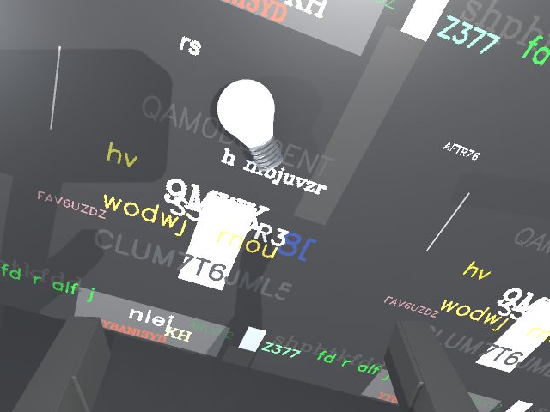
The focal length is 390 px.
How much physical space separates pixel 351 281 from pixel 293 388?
549 millimetres

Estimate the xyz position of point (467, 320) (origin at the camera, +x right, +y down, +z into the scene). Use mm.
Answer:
(110, 66, 235)

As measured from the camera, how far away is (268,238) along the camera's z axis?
0.661 ft

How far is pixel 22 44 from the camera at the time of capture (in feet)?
0.491

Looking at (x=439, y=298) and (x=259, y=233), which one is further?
(x=439, y=298)

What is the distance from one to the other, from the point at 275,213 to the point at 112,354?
0.537 m

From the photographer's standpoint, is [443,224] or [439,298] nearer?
[443,224]

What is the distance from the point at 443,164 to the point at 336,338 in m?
0.120

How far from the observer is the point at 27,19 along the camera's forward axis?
0.477 ft

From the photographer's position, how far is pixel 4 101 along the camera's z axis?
6.32 inches

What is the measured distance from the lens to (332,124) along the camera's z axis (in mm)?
173

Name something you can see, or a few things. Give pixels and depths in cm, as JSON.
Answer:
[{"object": "bulb", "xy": [251, 120], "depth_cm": 14.7}]

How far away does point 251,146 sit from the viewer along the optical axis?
0.159m

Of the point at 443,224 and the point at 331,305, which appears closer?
the point at 443,224

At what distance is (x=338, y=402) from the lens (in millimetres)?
705

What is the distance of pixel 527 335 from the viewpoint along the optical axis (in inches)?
9.56

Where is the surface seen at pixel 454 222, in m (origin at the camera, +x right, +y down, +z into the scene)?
(0.088, 0.008, 0.201)

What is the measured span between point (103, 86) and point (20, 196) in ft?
0.243
